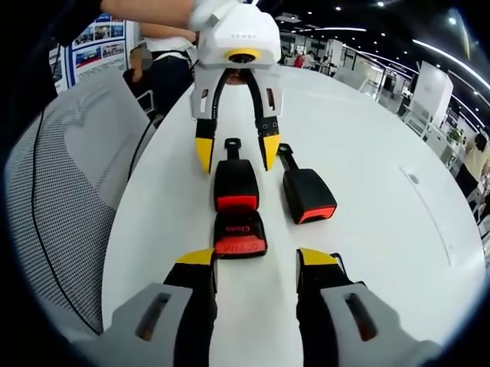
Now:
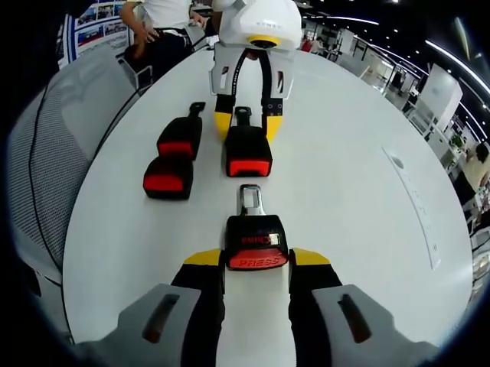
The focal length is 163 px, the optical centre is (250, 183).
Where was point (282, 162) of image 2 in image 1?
hidden
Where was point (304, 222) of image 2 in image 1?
[361, 254]
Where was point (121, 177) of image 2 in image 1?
[165, 231]
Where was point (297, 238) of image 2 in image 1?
[359, 269]
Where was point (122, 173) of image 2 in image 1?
[166, 225]
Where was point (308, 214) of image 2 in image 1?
[362, 246]
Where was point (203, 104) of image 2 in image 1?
[238, 139]
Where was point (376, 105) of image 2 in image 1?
[383, 120]
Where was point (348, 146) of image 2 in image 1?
[375, 173]
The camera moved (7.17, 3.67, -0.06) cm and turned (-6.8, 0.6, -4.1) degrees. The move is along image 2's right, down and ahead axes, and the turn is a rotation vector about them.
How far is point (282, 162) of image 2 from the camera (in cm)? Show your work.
Same point in image 1: hidden, so can't triangulate
Depth by eye ≈ 21.5 cm
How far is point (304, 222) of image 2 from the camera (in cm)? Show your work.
Same point in image 1: (361, 254)
Lens distortion: too large to triangulate
Depth by eye ≈ 16.6 cm
